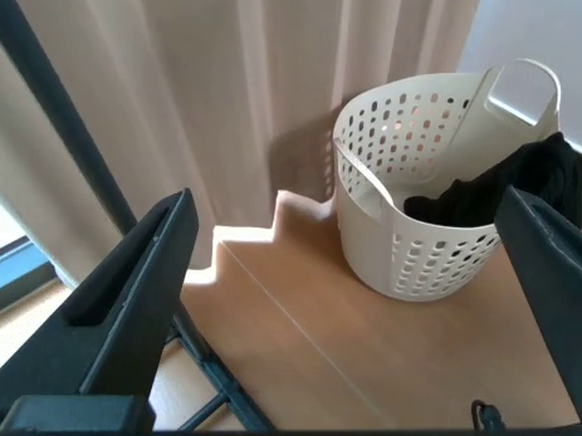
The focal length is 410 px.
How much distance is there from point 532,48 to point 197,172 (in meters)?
0.885

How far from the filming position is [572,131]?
1029mm

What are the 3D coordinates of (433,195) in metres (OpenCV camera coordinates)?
(0.362, -0.059, 1.037)

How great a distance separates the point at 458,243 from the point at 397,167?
1.337 feet

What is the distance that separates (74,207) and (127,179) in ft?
0.296

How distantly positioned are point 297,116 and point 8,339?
75.0 centimetres

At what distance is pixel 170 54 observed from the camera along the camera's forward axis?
64.8 cm

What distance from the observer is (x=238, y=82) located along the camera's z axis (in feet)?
2.213

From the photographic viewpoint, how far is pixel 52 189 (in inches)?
24.02

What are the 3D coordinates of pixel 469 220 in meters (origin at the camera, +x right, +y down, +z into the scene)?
(0.370, 0.005, 0.834)

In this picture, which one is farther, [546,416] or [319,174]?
[319,174]

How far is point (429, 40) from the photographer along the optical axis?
102.2cm

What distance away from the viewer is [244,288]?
93.5 cm

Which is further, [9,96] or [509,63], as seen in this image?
[509,63]

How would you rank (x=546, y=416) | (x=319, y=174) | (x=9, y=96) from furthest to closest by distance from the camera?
(x=319, y=174) → (x=546, y=416) → (x=9, y=96)

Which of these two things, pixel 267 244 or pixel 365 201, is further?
pixel 267 244

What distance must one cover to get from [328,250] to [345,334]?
21.5 cm

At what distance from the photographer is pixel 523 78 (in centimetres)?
105.9

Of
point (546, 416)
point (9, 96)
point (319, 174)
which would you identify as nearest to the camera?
point (9, 96)

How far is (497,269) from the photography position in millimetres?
940

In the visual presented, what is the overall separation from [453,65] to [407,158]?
38.5cm

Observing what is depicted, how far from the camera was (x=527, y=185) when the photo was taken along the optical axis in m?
0.669

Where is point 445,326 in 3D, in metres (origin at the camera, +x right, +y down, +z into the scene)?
(0.328, 0.231, 0.858)
